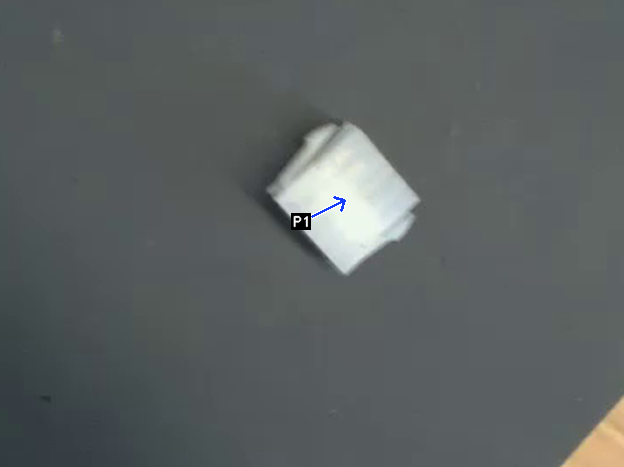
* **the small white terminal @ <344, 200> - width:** 0.03 metres
